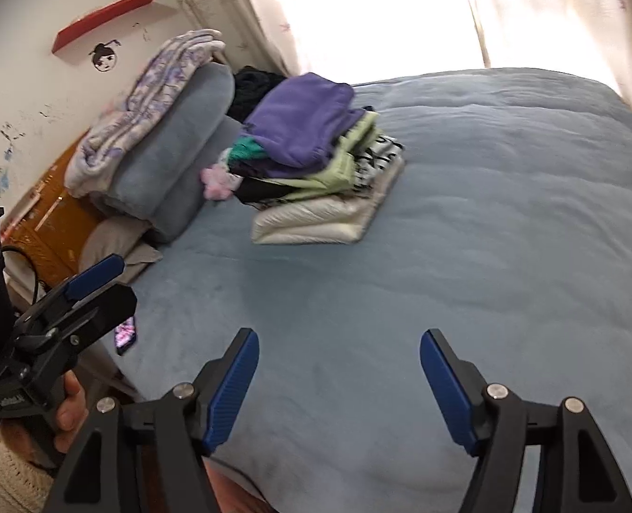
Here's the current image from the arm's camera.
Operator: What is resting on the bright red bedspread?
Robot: The bedspread isn't red; it's grey-blue, with folded clothes and pillows on it.
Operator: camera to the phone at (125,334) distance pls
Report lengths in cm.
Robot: 66.5
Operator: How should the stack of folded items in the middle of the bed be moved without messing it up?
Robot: Support it from underneath and keep it level so the folded layers don't slide apart.
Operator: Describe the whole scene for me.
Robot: A bed with a soft cover stands by a bright window with light curtains, with a pile of folded clothes on it and pillows stacked near a wooden headboard. The wall has a small drawn face, some marks and a red shelf-like piece. Black gripper jaws with blue pads reach in from the bottom, and a person's hand is visible at the lower left.
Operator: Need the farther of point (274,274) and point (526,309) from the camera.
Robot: point (274,274)
